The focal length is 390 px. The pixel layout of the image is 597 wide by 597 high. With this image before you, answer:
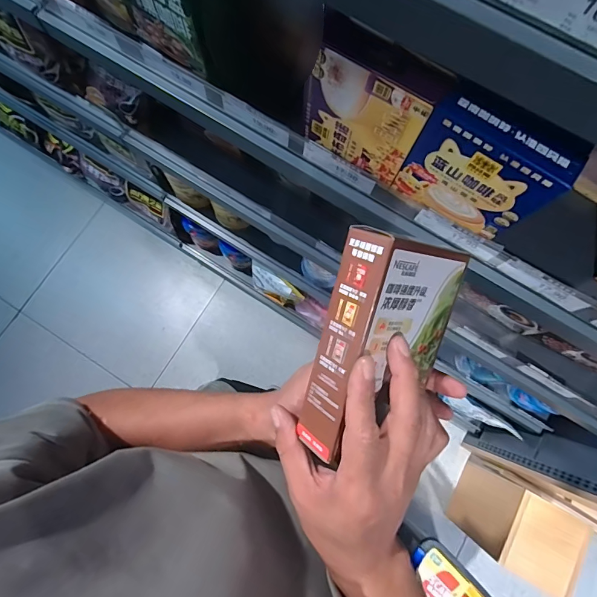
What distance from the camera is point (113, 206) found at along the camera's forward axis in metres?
1.521

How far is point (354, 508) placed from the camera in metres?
0.250

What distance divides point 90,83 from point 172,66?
1.278 ft

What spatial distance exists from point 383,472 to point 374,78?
0.318m

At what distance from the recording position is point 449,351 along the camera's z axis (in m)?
1.050

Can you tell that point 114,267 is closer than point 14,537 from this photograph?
No

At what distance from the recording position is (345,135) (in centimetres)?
43.8

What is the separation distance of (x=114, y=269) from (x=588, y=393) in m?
1.522

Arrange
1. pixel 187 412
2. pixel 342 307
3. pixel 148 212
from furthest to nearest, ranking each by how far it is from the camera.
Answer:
pixel 148 212
pixel 187 412
pixel 342 307

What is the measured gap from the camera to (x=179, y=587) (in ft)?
0.709

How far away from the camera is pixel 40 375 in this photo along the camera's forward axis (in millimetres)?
1431

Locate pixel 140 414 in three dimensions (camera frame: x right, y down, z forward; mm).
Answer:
(-150, 109, 370)

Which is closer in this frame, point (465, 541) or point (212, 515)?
point (212, 515)

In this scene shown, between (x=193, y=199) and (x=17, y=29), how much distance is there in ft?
1.596

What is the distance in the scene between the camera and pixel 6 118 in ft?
4.509

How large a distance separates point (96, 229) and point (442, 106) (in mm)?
1519

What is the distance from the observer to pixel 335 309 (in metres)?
0.264

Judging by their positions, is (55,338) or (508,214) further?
(55,338)

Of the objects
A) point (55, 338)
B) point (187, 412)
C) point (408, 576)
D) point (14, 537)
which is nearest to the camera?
point (14, 537)

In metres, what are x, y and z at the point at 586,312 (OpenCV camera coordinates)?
(0.337, 0.015, 0.470)

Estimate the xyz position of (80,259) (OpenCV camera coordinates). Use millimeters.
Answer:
(-861, -156, 1510)

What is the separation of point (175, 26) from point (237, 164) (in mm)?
374

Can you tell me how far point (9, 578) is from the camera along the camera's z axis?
177 mm
